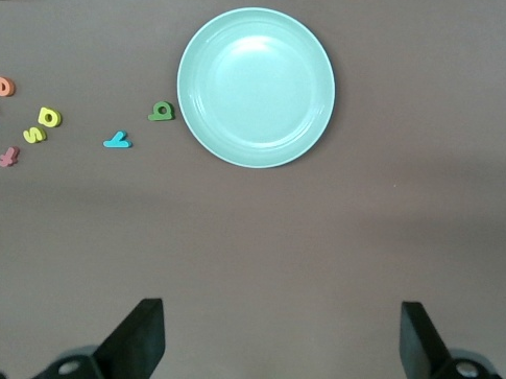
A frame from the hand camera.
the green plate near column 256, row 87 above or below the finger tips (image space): above
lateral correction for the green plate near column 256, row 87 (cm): left: 5.9
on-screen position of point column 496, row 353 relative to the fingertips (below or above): below
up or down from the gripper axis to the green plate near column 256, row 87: up
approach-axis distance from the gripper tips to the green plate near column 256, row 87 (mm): 381
